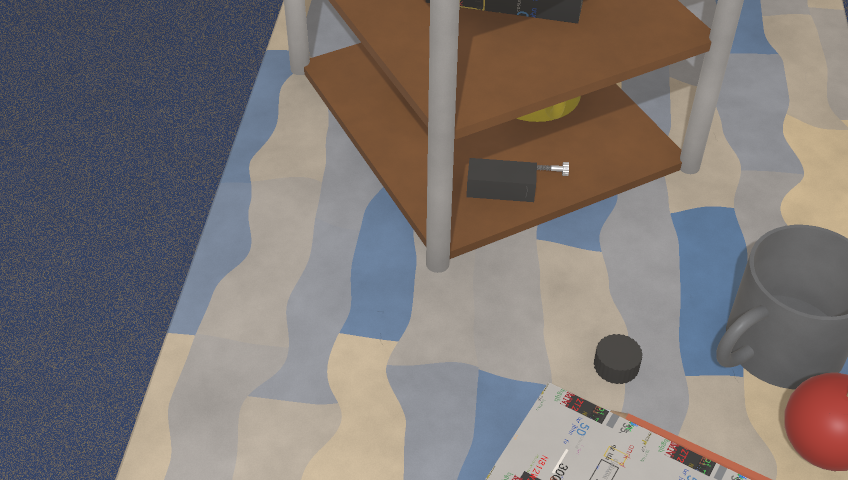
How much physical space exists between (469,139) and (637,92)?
7.06 inches

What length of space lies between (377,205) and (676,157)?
267 mm

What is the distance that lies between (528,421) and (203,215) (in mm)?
1241

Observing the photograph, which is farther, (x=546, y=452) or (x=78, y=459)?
(x=78, y=459)

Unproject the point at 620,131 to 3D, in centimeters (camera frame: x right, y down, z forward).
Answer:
(17.7, -9.8, 100.9)

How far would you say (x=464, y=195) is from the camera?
0.95 meters

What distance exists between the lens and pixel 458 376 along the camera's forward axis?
83.5 centimetres

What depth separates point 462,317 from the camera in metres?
0.87

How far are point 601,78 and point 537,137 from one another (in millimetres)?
156

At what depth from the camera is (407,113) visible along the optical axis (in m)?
1.02

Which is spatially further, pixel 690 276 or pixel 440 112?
pixel 690 276

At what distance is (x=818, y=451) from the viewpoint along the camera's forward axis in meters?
0.75

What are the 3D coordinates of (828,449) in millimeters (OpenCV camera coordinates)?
(270, 140, 747)

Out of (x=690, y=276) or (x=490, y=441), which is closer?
(x=490, y=441)

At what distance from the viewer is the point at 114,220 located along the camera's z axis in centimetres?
190.5

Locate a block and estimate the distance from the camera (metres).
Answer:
(501, 180), 0.934 metres

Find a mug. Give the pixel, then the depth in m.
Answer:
[783, 331], 0.791 m

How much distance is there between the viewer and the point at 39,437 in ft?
5.29

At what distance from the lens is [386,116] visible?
3.345 feet
